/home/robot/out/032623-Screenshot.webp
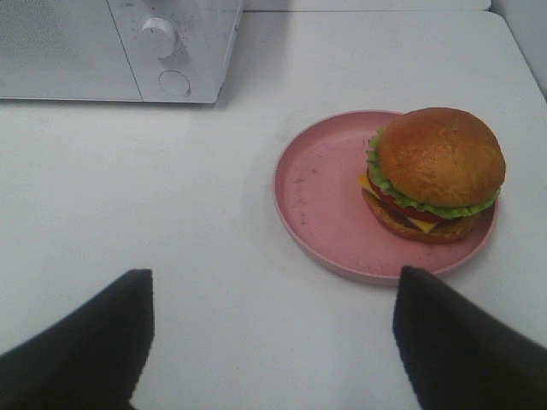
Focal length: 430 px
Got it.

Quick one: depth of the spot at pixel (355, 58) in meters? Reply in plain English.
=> The camera is separated from the spot at pixel (355, 58) by 0.593 m.
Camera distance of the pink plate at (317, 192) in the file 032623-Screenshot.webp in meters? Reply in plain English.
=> Along the camera's viewing axis, the pink plate at (317, 192) in the file 032623-Screenshot.webp is 0.443 m out.
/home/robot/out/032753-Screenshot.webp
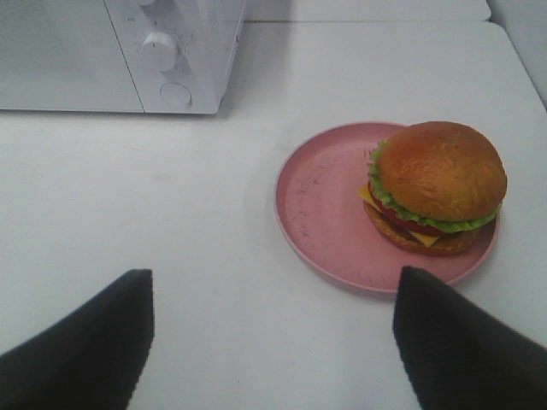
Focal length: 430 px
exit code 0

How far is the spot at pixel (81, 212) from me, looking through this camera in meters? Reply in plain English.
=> The picture puts the spot at pixel (81, 212) at a depth of 0.457 m.
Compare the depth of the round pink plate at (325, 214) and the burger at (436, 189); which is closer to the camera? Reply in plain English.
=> Of the burger at (436, 189) and the round pink plate at (325, 214), the one nearer the lens is the burger.
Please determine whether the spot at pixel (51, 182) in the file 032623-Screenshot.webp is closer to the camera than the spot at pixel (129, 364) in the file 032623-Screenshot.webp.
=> no
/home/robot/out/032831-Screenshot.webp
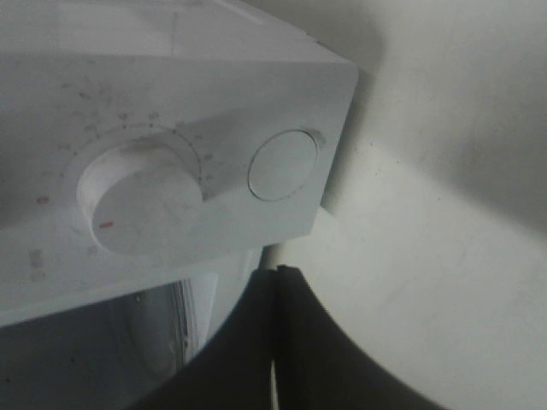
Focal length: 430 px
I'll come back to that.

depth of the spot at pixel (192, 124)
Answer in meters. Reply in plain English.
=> The z-distance from the camera to the spot at pixel (192, 124) is 0.149 m.
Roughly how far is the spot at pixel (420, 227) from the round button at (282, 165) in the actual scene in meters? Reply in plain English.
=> The spot at pixel (420, 227) and the round button at (282, 165) sit about 0.064 m from each other.
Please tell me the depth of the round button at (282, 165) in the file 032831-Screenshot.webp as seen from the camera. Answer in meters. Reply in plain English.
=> By my estimate, the round button at (282, 165) in the file 032831-Screenshot.webp is 0.182 m from the camera.
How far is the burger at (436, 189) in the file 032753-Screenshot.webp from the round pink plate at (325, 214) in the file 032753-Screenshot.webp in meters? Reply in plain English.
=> The straight-line distance between the burger at (436, 189) in the file 032753-Screenshot.webp and the round pink plate at (325, 214) in the file 032753-Screenshot.webp is 0.122 m.
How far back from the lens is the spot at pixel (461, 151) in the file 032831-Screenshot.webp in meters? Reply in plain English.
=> Looking through the camera, the spot at pixel (461, 151) in the file 032831-Screenshot.webp is about 0.162 m away.
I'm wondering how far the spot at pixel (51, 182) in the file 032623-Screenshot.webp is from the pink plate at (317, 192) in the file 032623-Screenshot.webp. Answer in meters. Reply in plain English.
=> The distance from the pink plate at (317, 192) in the file 032623-Screenshot.webp to the spot at pixel (51, 182) in the file 032623-Screenshot.webp is 0.291 m.
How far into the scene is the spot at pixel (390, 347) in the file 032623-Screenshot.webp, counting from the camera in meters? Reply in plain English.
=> Relative to the camera, the spot at pixel (390, 347) in the file 032623-Screenshot.webp sits at a depth of 0.344 m.
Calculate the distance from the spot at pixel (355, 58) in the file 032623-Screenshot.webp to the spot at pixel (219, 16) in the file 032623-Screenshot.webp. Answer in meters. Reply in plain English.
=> The distance from the spot at pixel (355, 58) in the file 032623-Screenshot.webp to the spot at pixel (219, 16) in the file 032623-Screenshot.webp is 0.198 m.
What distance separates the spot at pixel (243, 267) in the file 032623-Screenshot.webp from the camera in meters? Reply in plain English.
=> In camera coordinates, the spot at pixel (243, 267) in the file 032623-Screenshot.webp has a depth of 0.396 m.
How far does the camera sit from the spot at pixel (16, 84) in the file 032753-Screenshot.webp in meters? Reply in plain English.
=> The spot at pixel (16, 84) in the file 032753-Screenshot.webp has a depth from the camera of 0.513 m.
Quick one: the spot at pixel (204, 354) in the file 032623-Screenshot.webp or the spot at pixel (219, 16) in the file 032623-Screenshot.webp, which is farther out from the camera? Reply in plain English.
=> Of the spot at pixel (219, 16) in the file 032623-Screenshot.webp and the spot at pixel (204, 354) in the file 032623-Screenshot.webp, the more distant from the viewpoint is the spot at pixel (219, 16) in the file 032623-Screenshot.webp.
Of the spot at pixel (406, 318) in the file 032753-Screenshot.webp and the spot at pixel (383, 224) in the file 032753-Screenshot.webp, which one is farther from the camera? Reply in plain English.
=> Of the spot at pixel (383, 224) in the file 032753-Screenshot.webp and the spot at pixel (406, 318) in the file 032753-Screenshot.webp, the one farther from the camera is the spot at pixel (383, 224) in the file 032753-Screenshot.webp.
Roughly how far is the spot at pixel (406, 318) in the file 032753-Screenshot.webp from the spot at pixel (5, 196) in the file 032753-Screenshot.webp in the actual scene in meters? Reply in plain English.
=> The distance of the spot at pixel (406, 318) in the file 032753-Screenshot.webp from the spot at pixel (5, 196) in the file 032753-Screenshot.webp is about 0.492 m.
